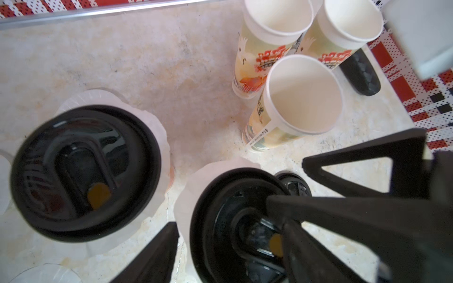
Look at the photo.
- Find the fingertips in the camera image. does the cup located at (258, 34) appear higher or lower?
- In the camera image, the cup located at (258, 34) appears higher than the fingertips.
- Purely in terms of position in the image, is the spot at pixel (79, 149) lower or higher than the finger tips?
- In the image, the spot at pixel (79, 149) appears higher than the finger tips.
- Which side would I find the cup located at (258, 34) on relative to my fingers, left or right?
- Right, no doubt.
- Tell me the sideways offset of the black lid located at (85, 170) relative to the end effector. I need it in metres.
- 0.09 m to the left, approximately.
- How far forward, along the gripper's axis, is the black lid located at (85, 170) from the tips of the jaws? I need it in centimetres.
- Something like 2 cm.
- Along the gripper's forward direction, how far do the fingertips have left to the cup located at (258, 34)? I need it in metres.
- Roughly 0.17 m.
